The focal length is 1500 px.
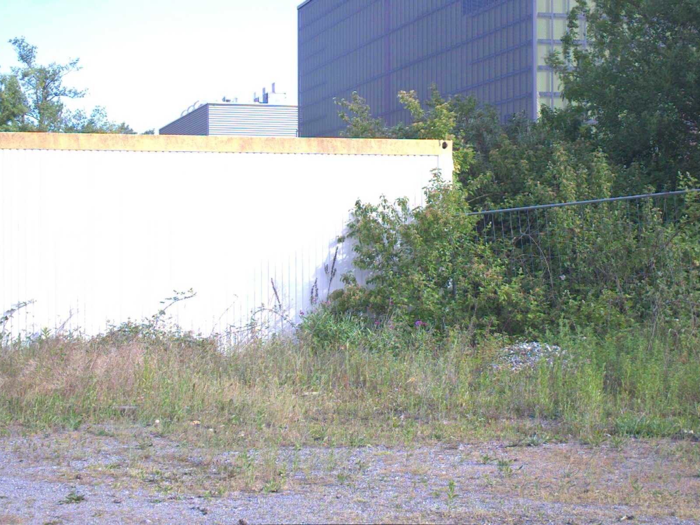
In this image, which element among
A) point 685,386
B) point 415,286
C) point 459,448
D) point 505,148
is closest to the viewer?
point 459,448

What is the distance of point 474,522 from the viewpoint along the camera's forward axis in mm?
8212

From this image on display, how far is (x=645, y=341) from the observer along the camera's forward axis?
49.6 ft

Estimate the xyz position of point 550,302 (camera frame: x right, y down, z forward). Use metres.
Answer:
(2.32, 0.46, 17.37)

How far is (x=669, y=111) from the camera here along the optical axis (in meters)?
19.7

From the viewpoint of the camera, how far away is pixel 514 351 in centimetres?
1609

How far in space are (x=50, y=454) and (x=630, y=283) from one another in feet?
28.6

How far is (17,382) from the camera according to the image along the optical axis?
1384cm

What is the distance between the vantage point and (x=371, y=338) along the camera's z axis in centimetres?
1636

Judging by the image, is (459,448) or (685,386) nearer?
(459,448)

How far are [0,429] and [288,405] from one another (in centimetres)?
252

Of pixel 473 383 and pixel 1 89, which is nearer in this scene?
pixel 473 383

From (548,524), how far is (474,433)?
12.2ft

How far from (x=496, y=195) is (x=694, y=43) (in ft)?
13.7

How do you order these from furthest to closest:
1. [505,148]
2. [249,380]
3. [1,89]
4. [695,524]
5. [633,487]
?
[1,89] → [505,148] → [249,380] → [633,487] → [695,524]

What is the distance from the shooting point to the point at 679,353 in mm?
14636

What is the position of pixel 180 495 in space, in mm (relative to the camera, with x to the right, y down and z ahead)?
(-1025, 1393, 9028)

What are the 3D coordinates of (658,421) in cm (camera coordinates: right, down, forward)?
(244, 125, 1189)

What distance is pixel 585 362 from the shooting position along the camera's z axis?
49.6 feet

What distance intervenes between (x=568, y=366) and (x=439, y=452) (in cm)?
467

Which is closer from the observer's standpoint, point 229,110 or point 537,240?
point 537,240

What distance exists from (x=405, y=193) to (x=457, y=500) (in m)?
9.64

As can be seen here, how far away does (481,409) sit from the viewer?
13229mm
